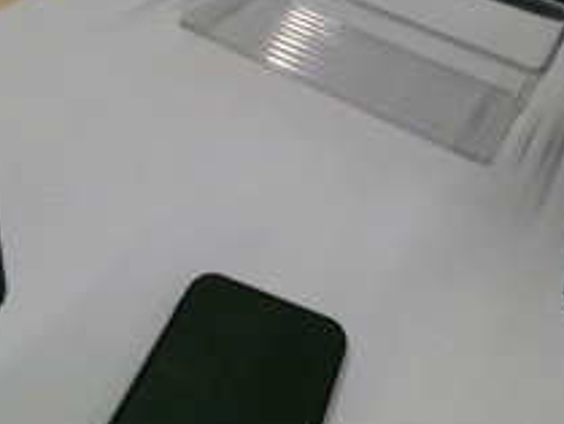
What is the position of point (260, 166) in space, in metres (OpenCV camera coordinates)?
(-0.013, -0.028, 0.351)

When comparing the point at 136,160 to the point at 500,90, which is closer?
the point at 136,160

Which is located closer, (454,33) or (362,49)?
(362,49)

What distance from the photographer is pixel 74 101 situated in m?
0.366

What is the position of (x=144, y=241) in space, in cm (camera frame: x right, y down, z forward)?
(-7.1, 1.5, 30.0)

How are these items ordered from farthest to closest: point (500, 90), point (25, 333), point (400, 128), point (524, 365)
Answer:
point (500, 90)
point (400, 128)
point (524, 365)
point (25, 333)

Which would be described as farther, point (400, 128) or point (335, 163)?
point (400, 128)

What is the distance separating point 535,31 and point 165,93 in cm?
32.7

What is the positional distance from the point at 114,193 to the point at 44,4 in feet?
0.699

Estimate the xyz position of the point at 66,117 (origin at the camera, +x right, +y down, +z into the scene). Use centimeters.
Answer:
(-13.5, -5.9, 35.4)

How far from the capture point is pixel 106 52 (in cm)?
40.6

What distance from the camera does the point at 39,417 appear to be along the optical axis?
232mm

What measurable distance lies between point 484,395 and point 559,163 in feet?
0.639

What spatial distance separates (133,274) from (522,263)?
0.689 ft

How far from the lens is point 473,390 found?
10.77 inches

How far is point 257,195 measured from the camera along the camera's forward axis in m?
0.334

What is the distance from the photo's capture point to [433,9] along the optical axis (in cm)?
51.4

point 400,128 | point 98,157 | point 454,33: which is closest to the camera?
point 98,157

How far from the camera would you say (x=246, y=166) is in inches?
13.75

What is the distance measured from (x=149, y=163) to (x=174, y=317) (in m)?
0.112

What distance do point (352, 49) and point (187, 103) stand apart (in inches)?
5.80

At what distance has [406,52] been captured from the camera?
0.459 meters

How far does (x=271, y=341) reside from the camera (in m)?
0.262
